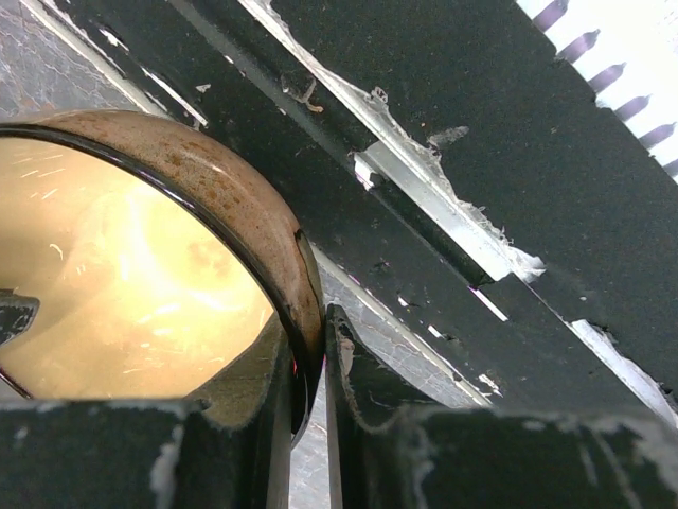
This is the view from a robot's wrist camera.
1. Next: the spot at pixel (27, 243) or the spot at pixel (185, 354), which is closer to the camera? Answer in JSON.
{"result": "spot at pixel (27, 243)"}
2. Find the distance between the spot at pixel (75, 103) and the camera. Measure in meters. Answer in JSON.
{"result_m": 0.191}
3. Between the spot at pixel (27, 243) and the spot at pixel (360, 308), what's the distance in meters? Answer in JSON.
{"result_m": 0.133}
4. The spot at pixel (52, 94) — depth in meters? Answer in JSON.
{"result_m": 0.193}
5. which one closer to camera, the spot at pixel (31, 261) or the spot at pixel (368, 365)? Answer in JSON.
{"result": "spot at pixel (368, 365)"}
6. Estimate the real-world distance between the spot at pixel (52, 94) and the spot at pixel (75, 103). Measure in meters. Answer in JSON.
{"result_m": 0.013}
7. what is distance of the spot at pixel (360, 308) to the camera
Measure in meters. Answer in JSON.
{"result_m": 0.209}
